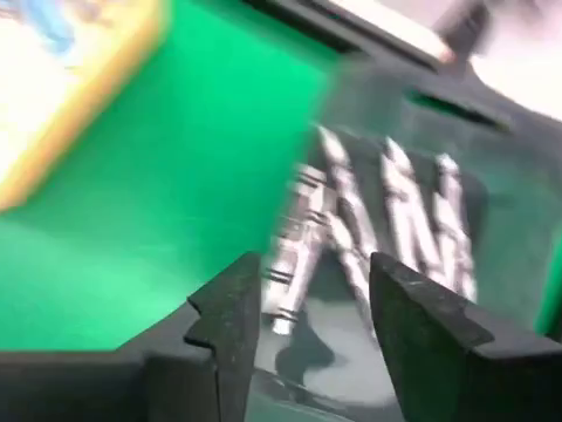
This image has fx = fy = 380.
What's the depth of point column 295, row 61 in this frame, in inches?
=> 9.7in
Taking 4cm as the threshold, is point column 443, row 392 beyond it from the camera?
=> yes
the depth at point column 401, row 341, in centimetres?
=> 8.3cm
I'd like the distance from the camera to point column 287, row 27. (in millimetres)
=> 247mm
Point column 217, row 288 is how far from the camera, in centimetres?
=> 8.1cm
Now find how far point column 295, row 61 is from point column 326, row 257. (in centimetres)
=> 12.8cm
